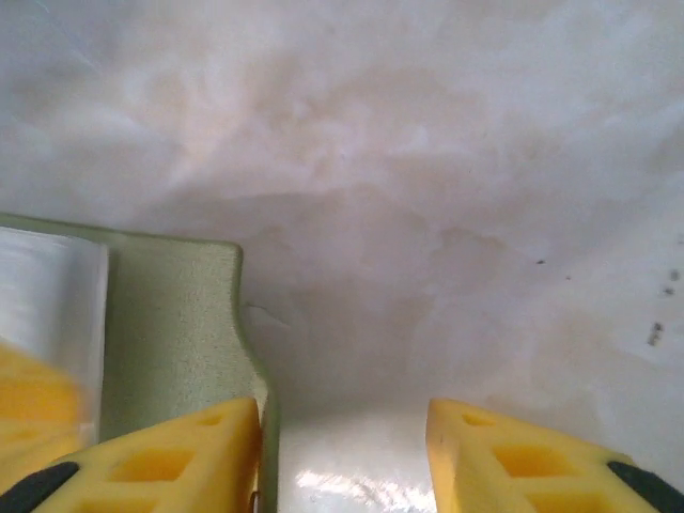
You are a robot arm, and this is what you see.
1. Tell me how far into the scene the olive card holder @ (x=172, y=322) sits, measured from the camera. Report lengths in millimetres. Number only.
144
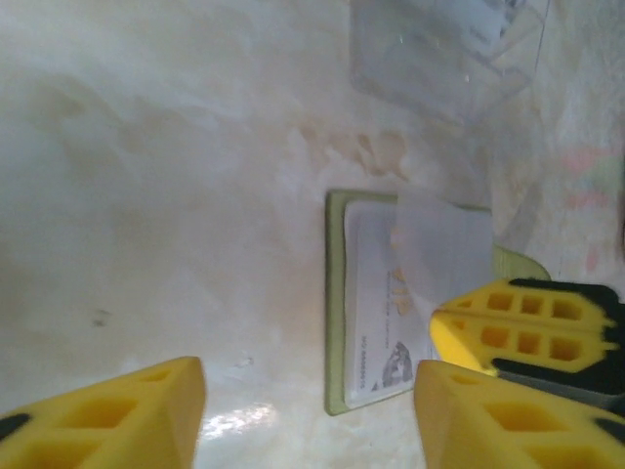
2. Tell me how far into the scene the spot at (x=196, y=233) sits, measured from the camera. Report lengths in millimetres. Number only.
141
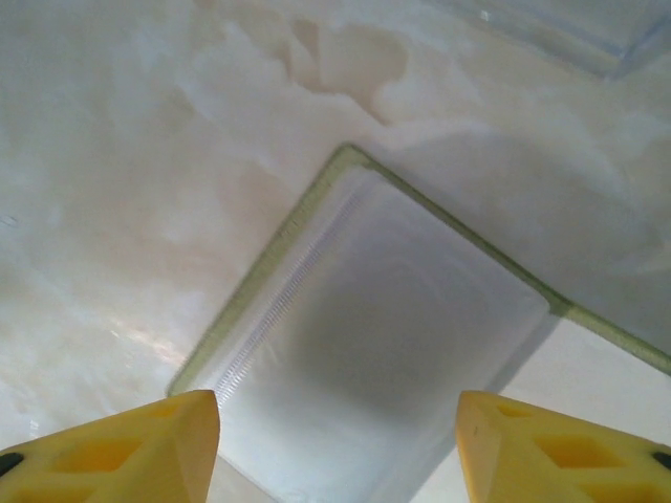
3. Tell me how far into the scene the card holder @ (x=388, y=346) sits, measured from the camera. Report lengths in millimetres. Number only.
136
